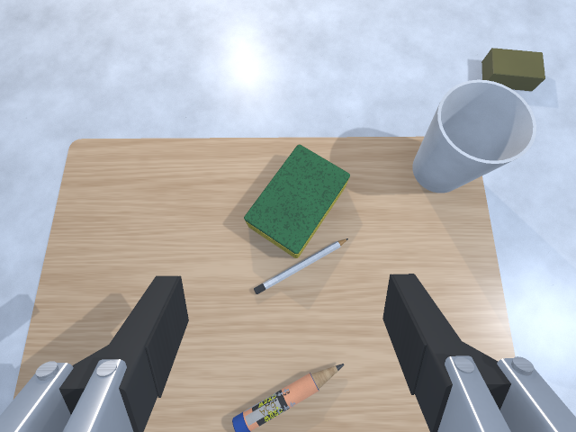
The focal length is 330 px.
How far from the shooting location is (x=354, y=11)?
1.591ft

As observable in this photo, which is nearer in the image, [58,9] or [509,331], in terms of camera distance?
[509,331]

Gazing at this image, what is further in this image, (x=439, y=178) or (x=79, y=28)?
(x=79, y=28)

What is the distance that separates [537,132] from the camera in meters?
0.42

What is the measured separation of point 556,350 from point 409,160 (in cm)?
25.7

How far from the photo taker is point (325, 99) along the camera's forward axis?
441 mm

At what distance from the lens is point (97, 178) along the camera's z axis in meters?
0.41

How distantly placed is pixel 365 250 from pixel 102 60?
0.45 metres

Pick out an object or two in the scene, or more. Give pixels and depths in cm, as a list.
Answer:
- block (514, 68): 41.9 cm
- cup (475, 130): 36.5 cm
- marker (283, 400): 31.8 cm
- sponge (297, 201): 36.0 cm
- pencil (299, 266): 36.6 cm

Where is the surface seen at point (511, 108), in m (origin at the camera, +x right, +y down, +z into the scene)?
(0.218, -0.105, 0.320)

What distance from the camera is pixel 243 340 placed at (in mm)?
352

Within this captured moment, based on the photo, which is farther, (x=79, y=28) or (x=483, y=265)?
(x=79, y=28)

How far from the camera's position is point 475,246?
377mm

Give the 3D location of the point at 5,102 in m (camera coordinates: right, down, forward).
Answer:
(-0.388, -0.156, 0.450)

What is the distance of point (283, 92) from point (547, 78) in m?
0.36

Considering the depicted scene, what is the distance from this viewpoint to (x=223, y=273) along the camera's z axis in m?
0.37

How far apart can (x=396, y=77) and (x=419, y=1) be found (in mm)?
144

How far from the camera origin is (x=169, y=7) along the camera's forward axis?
1.621 feet
